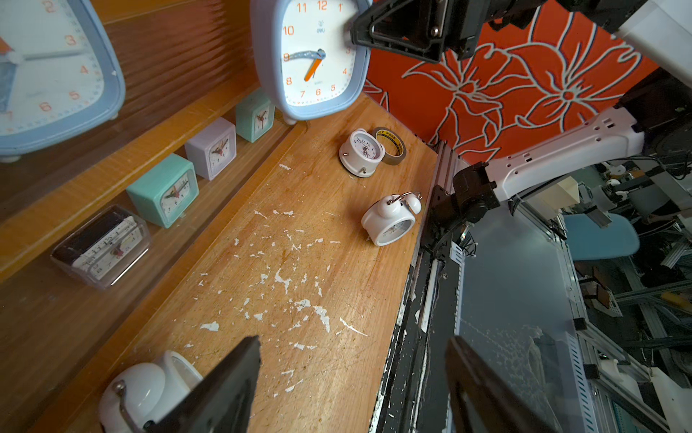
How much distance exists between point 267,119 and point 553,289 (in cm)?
81.5

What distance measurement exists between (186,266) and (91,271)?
7.7cm

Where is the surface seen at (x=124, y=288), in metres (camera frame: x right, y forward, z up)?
(-0.239, 0.257, -0.079)

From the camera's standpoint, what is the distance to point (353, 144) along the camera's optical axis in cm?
47.9

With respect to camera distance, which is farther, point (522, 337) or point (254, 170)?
point (522, 337)

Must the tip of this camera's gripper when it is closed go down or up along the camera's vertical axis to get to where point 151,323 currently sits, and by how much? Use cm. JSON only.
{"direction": "down", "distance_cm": 5.6}

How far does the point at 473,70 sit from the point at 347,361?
69.2cm

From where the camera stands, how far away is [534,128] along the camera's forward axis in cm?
66.1

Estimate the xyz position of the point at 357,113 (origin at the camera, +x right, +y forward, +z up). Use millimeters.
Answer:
(20, 622, 230)

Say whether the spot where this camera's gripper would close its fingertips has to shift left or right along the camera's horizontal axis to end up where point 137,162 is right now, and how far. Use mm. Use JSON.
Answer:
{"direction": "left", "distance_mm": 153}

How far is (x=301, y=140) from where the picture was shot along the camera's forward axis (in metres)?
0.484

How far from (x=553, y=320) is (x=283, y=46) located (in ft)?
2.548

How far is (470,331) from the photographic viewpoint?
17.95 inches

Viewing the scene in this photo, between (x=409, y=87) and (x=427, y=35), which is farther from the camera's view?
(x=409, y=87)

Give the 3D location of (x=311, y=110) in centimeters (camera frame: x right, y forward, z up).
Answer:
(-3.6, 23.2, 8.8)

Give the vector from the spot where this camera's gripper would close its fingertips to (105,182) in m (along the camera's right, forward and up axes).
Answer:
(-0.162, 0.065, 0.067)

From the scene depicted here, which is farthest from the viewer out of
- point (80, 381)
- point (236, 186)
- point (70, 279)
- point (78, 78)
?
point (236, 186)

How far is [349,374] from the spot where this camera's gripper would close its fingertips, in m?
0.276

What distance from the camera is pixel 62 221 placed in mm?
141

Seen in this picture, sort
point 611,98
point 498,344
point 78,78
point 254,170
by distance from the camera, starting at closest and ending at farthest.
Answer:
point 78,78, point 254,170, point 498,344, point 611,98

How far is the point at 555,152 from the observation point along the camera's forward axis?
0.402 metres

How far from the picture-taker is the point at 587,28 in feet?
1.669

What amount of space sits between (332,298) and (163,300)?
204 mm

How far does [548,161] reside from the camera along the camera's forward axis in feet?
1.336

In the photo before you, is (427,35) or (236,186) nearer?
(427,35)

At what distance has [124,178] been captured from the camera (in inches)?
6.55

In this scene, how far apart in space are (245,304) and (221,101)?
22.0 centimetres
